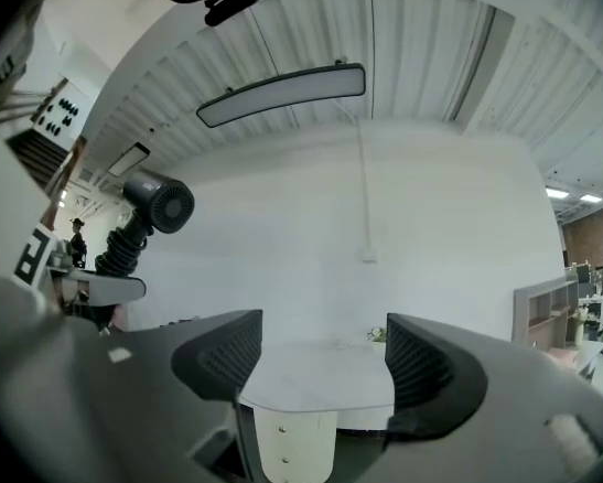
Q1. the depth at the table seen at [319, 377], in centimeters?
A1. about 60.4 centimeters

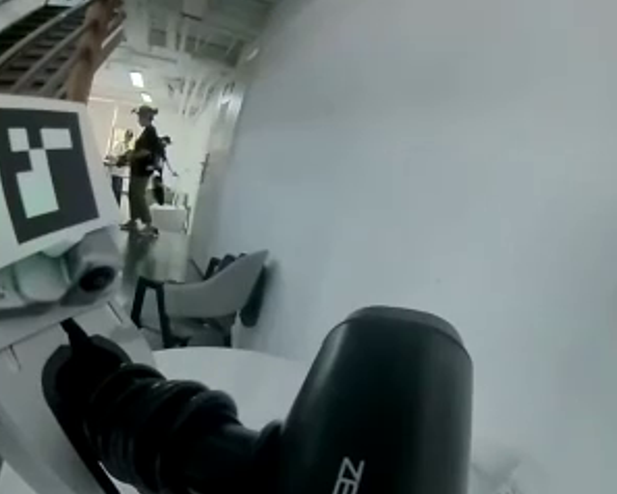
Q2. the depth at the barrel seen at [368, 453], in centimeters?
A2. about 8.0 centimeters

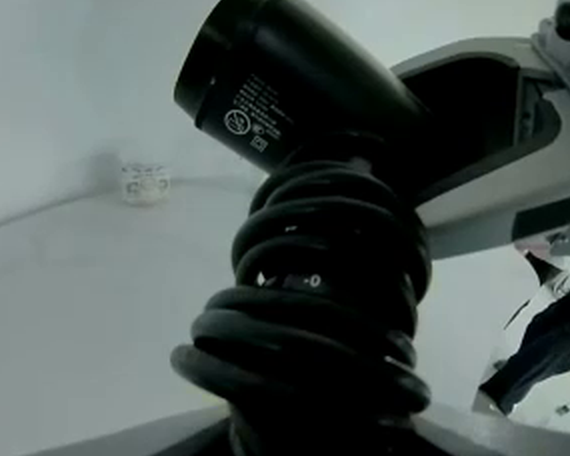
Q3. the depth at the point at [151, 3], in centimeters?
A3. about 33.7 centimeters

